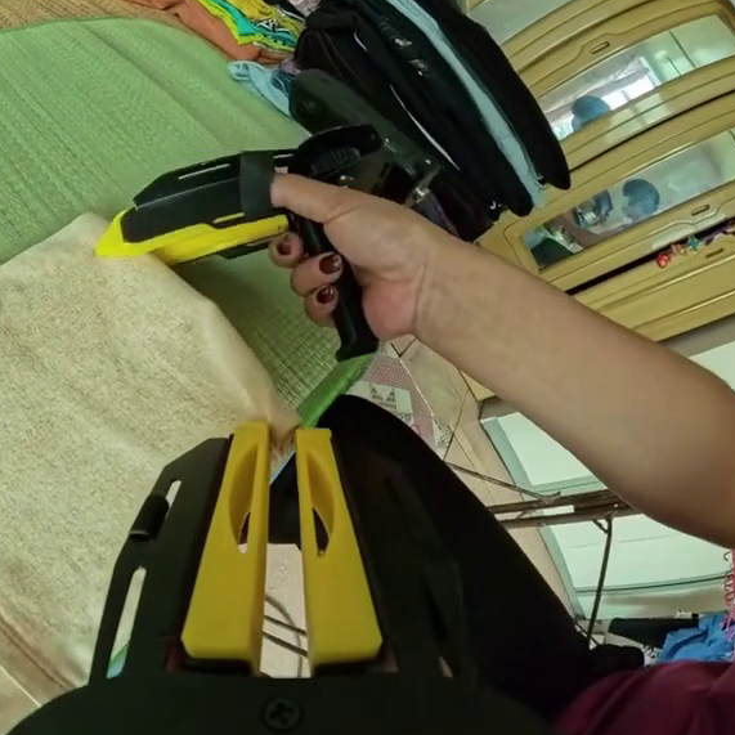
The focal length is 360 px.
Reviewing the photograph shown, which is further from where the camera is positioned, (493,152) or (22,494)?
(493,152)

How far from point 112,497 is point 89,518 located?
32mm

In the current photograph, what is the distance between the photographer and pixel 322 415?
0.549 metres

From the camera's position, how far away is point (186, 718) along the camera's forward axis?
3.2 centimetres

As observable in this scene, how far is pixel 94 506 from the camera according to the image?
260 mm

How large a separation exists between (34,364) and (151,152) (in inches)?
16.92

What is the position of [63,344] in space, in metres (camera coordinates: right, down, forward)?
(-0.310, -0.041, 0.295)

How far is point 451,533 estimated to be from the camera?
46.6 centimetres

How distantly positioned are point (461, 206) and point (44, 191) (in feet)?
2.768

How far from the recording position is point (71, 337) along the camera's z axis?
0.302m

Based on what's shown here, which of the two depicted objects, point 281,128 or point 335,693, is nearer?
point 335,693

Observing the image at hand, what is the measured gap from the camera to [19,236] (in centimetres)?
30.5

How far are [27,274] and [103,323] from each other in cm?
11.9

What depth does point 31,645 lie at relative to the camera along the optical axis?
0.159 metres

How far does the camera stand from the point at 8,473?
21.2cm

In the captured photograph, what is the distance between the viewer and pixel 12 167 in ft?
1.043

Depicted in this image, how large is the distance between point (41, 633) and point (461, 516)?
1.745 ft

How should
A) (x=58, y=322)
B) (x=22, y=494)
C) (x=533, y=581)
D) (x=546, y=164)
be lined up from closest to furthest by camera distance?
(x=22, y=494) → (x=58, y=322) → (x=533, y=581) → (x=546, y=164)

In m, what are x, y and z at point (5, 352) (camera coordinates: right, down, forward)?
(-0.354, -0.038, 0.247)

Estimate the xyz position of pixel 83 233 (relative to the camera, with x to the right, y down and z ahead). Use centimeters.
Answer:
(-33.9, -19.0, 35.5)

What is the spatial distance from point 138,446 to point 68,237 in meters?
0.286

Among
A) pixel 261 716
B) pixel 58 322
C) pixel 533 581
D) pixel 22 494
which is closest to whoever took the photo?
pixel 261 716

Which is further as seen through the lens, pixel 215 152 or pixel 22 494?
pixel 215 152
